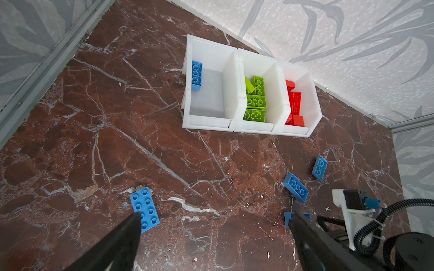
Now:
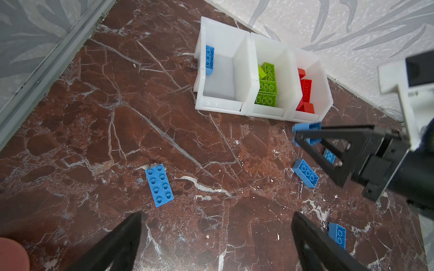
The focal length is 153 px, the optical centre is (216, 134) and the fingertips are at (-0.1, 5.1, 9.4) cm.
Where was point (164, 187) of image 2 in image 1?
[149, 212]
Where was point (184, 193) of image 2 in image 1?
[171, 215]
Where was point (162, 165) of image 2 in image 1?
[147, 188]
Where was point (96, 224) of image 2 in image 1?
[78, 254]
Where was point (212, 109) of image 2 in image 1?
[199, 127]
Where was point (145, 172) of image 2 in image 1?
[130, 196]
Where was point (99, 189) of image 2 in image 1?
[82, 217]
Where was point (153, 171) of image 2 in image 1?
[138, 195]
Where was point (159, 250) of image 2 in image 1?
out of view
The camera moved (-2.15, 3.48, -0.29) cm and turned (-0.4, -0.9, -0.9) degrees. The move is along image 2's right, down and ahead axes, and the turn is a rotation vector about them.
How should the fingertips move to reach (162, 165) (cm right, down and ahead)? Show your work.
Match in image 1: (147, 188)
Lens distortion: small
Without the rotation = (147, 188) rotated by (0.4, 0.9, 0.9) degrees = (149, 185)
Shift in y = 185 − 165 = 20 px
Pixels from centre = 185 − 134 = 51 px
Depth = (focal length × move down − pixels from centre × move ahead) / shift = (153 × 3.48 − 51 × (-0.29)) / 20 = (532.44 − (-14.79)) / 20 = 547.23 / 20 = 27.4 cm
Right of the camera ≈ -9.7 cm
Down from the camera ≈ 5.2 cm
From the fingertips = (right, down, depth) − fingertips = (-9.7, 5.2, 27.4) − (-0.1, 5.1, 9.4) = (-9.6, 0.1, 18.0) cm
If I closed now, would that point be between the fingertips? no
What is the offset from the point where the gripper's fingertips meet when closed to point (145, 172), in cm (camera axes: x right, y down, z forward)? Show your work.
Match in image 1: (130, 196)
Lens distortion: small
Without the rotation = (130, 196) rotated by (0.4, 0.9, 0.9) degrees = (132, 193)
Shift in y = 193 − 172 = 21 px
Pixels from centre = 193 − 134 = 59 px
Depth = (focal length × move down − pixels from centre × move ahead) / shift = (153 × 3.48 − 59 × (-0.29)) / 21 = (532.44 − (-17.11)) / 21 = 549.55 / 21 = 26.2 cm
Right of the camera ≈ -12.1 cm
Down from the camera ≈ 6.0 cm
From the fingertips = (right, down, depth) − fingertips = (-12.1, 6.0, 26.2) − (-0.1, 5.1, 9.4) = (-12.0, 0.9, 16.8) cm
If I closed now, would that point be between the fingertips? no
